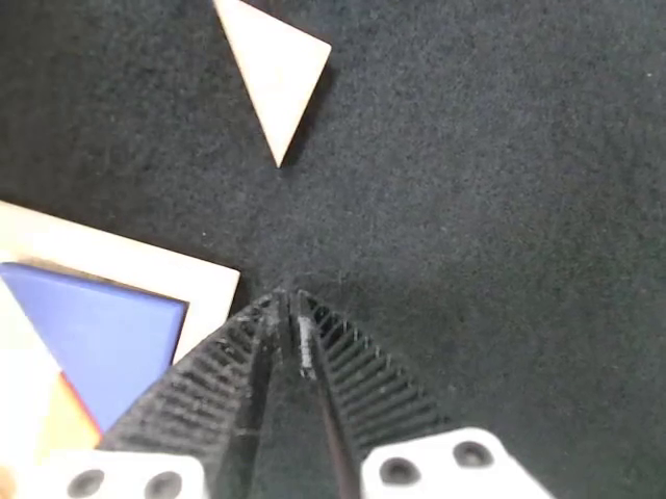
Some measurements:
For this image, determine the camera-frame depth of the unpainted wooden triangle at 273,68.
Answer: 0.134 meters.
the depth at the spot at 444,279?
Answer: 0.141 meters.
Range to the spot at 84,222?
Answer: 0.130 meters.
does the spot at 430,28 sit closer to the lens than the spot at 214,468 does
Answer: No.
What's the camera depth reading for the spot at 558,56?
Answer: 0.143 meters.
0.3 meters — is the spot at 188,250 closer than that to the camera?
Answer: Yes.
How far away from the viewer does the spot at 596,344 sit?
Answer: 0.146 meters.
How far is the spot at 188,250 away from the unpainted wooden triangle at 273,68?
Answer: 0.057 meters.
